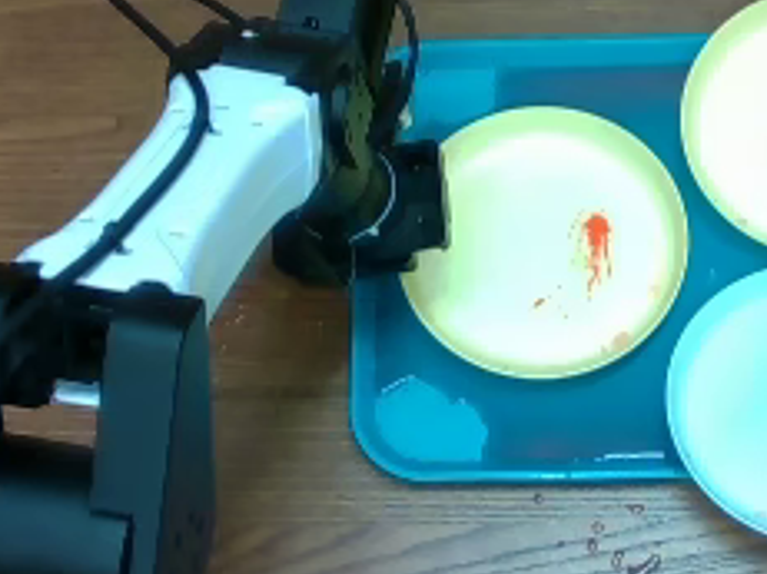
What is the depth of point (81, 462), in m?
0.53
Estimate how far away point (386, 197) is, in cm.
82.3
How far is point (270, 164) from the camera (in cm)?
63.1
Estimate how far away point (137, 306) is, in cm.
50.8
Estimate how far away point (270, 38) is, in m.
0.69
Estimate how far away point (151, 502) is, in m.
0.51
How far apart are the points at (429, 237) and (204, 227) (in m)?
0.29
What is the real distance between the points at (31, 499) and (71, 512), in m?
0.01
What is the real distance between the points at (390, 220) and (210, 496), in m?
0.31
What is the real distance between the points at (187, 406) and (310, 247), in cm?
35.3
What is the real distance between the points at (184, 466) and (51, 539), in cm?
5.0
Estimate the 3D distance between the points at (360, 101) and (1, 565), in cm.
28.8
